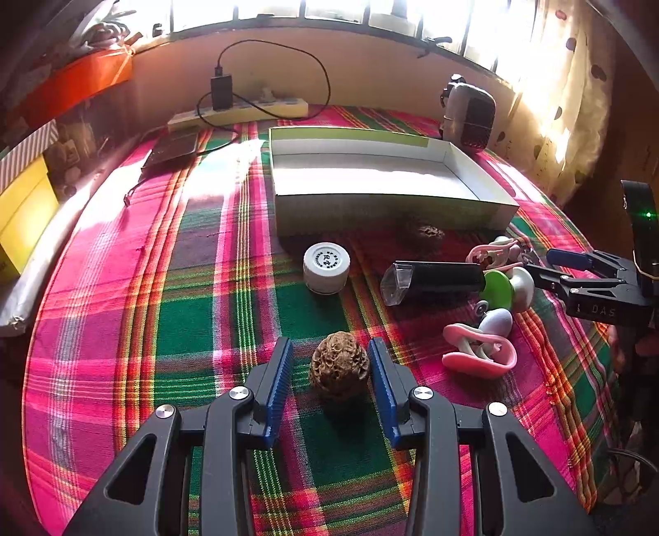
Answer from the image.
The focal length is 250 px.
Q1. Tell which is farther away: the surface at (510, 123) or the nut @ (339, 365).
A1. The surface at (510, 123) lies farther out.

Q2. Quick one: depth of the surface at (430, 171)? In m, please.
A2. It's 0.284 meters away.

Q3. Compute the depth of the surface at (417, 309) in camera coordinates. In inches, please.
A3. 6.0 inches or so.

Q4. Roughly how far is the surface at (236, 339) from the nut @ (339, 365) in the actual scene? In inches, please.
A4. Looks like 2.4 inches.

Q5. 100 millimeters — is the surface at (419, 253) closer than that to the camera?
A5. no

